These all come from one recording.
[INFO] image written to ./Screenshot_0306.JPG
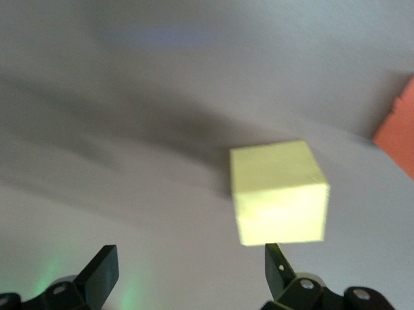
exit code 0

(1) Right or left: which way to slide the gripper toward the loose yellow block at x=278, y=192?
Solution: right
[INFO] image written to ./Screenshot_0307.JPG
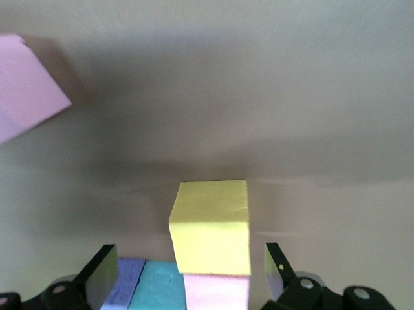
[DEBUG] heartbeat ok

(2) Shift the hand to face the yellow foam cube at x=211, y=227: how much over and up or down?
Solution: right 0.013 m; up 0.004 m
